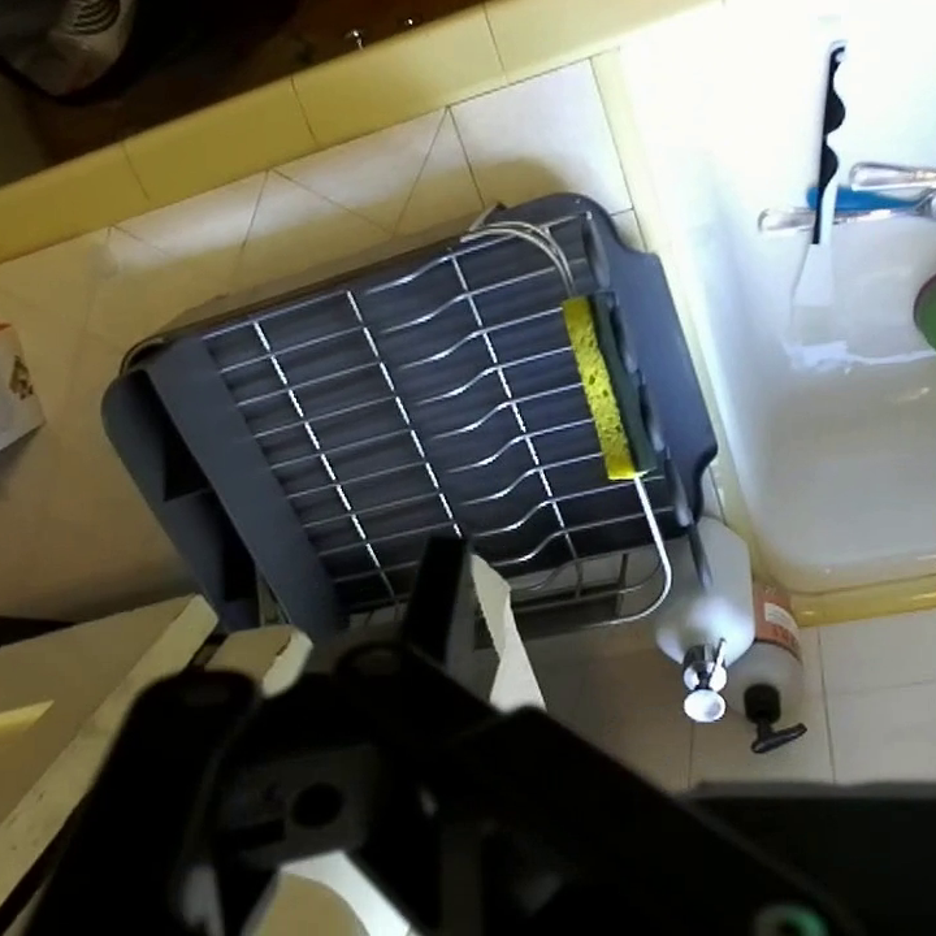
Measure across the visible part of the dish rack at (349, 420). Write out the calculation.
True span ≈ 41.2 cm
Opposite edges: (179, 551), (691, 369)
Apparent span = √((691 − 179)² + (551 − 369)²) = 543 px
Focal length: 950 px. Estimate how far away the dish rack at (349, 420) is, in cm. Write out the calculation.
Depth = focal length × true span ÷ apparent span = 950 × 41.2 ÷ 543 = 72.1 cm
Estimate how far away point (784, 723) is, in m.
0.72
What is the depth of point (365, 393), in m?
0.75
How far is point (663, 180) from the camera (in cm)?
71.0
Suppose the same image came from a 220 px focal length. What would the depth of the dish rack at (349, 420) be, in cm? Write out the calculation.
Depth = focal length × true span ÷ apparent span = 220 × 41.2 ÷ 543 = 16.7 cm
